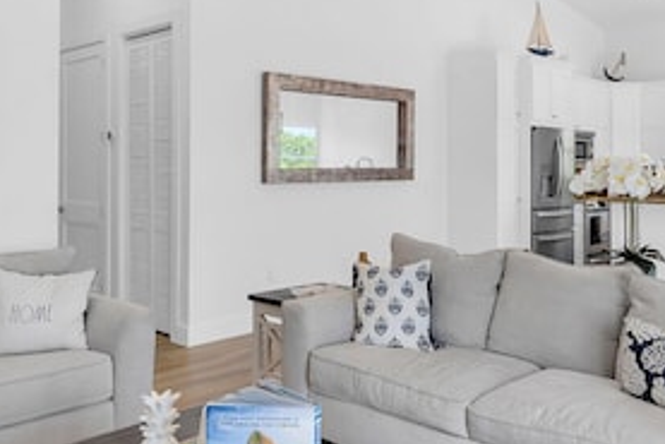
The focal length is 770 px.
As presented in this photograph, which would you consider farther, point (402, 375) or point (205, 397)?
point (205, 397)

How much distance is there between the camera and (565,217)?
7.12 meters

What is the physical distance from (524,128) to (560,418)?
466 cm

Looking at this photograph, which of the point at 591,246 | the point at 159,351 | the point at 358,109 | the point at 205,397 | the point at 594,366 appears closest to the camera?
the point at 594,366

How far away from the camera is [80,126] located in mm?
6110

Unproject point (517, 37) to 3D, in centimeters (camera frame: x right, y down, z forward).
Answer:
(183, -183, 741)

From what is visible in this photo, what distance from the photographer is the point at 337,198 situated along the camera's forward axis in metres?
5.79

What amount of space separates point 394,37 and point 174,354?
119 inches

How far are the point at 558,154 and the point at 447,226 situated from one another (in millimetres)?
1302

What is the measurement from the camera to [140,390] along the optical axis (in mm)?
3242

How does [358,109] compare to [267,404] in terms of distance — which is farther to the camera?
[358,109]

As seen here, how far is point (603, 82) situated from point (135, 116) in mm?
5006

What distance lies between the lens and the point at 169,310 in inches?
208

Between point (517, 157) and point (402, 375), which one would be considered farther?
point (517, 157)

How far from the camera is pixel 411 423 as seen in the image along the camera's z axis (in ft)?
9.18

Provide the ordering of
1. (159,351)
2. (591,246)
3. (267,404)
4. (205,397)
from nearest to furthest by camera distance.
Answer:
(267,404) < (205,397) < (159,351) < (591,246)

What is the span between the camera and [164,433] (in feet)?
6.17

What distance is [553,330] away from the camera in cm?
299

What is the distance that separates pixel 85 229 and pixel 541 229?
3879mm

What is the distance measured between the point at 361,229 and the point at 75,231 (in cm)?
231

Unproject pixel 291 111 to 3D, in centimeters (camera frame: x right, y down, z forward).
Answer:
(-29, -79, 537)

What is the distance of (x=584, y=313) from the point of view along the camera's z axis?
293 cm

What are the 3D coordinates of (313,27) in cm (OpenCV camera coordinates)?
(-14, -143, 550)
